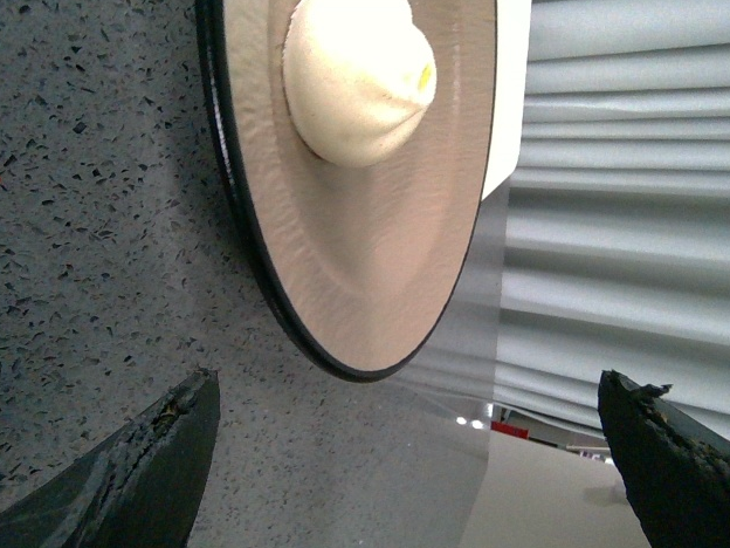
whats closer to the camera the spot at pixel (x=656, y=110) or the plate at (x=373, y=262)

The plate at (x=373, y=262)

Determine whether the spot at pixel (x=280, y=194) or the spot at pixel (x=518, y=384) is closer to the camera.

The spot at pixel (x=280, y=194)

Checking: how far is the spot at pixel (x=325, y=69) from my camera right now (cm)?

13.1 cm

